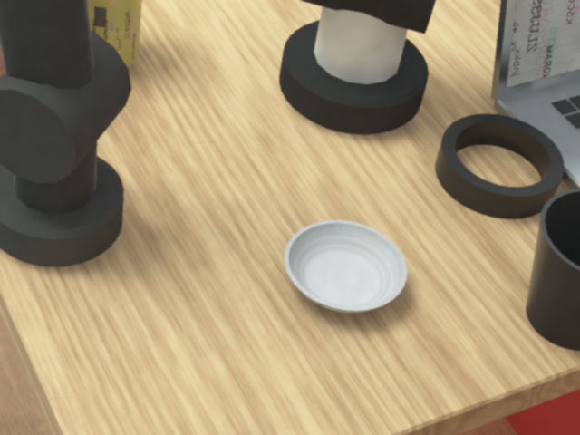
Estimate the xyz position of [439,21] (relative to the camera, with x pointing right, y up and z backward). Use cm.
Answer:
(13.7, 18.0, -108.2)

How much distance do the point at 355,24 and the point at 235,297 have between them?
0.242 m

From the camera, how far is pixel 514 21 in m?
0.957

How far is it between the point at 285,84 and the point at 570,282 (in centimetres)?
31.0

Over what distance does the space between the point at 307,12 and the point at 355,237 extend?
0.298 m

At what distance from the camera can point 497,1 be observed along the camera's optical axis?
1.120 m

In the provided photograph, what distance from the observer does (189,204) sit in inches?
34.06

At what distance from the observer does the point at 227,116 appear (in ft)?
3.095

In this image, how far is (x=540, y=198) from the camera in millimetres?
894

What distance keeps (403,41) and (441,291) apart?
0.709 ft

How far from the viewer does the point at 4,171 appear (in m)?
0.813

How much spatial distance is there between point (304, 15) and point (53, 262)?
38.0 centimetres

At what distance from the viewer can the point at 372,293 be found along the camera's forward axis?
81.9cm

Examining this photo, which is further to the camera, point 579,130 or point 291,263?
point 579,130

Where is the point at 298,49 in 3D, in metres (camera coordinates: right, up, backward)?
(0.007, 0.137, -0.962)

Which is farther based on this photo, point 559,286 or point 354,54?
point 354,54

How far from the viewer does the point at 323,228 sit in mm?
842

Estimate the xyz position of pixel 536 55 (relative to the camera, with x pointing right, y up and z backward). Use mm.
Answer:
(206, 136, -987)

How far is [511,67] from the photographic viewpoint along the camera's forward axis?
98.0 cm

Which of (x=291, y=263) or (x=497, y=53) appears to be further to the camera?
(x=497, y=53)

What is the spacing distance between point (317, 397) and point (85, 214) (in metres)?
0.199
